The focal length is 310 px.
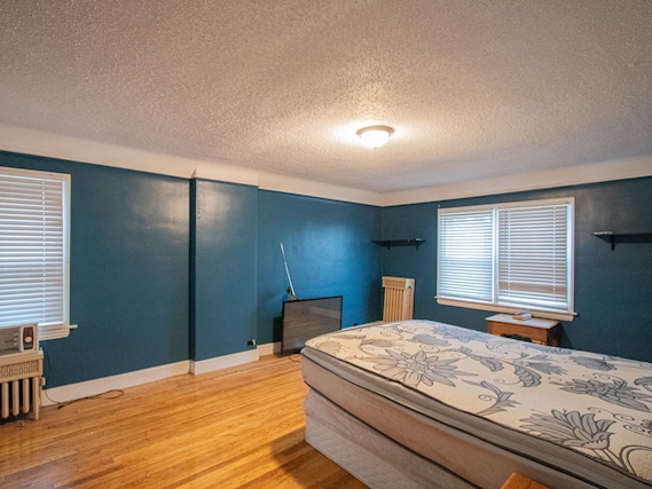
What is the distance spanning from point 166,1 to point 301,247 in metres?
3.57

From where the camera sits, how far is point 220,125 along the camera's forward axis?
251cm

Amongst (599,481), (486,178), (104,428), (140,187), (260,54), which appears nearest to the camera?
(599,481)

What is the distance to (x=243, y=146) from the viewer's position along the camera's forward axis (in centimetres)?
303

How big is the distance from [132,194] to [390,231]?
4.08m

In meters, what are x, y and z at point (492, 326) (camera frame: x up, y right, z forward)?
(-1.00, 2.00, 3.84)

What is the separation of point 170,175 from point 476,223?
13.5 ft

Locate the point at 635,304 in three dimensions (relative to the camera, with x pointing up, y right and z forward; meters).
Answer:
(-0.63, 3.26, 3.42)

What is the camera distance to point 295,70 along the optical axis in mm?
1742

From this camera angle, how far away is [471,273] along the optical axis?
4619 mm

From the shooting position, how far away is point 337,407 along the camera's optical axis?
2.01 metres

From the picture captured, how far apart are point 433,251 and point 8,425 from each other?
5.19m

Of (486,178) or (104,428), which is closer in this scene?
(104,428)

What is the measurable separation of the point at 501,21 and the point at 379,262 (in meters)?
4.60

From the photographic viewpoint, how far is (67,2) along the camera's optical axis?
122 centimetres

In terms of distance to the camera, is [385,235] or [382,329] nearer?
[382,329]

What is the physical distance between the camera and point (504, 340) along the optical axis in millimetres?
2482

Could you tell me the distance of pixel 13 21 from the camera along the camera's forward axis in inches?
51.7

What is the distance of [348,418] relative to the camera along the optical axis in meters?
1.93

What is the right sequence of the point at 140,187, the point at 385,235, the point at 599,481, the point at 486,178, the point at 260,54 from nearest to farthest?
the point at 599,481
the point at 260,54
the point at 140,187
the point at 486,178
the point at 385,235

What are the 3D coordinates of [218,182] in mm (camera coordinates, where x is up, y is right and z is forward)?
(743, -1300, 3664)

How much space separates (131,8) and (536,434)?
2.33 meters

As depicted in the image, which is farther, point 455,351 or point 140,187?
point 140,187
